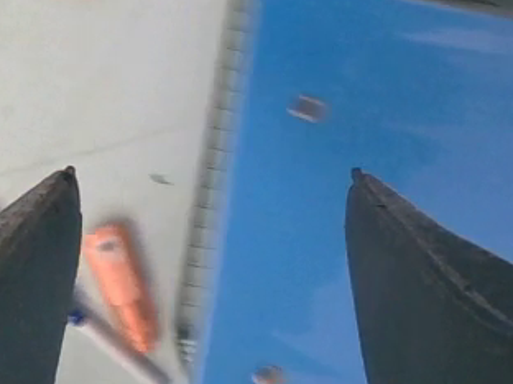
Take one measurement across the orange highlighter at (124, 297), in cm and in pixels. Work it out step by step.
True span ≈ 8.4 cm
Endpoints: (101, 226), (141, 351)
Apparent span = √((141 - 101)² + (351 - 226)²) = 131 px
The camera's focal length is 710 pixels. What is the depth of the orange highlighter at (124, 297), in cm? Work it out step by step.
Depth = focal length · true span / apparent span = 710 · 8.4 / 131 = 45.5 cm
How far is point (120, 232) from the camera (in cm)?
44.2
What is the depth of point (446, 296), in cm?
8.4
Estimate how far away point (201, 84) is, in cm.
45.0
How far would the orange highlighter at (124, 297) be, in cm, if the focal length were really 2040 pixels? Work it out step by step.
Depth = focal length · true span / apparent span = 2040 · 8.4 / 131 = 130.8 cm
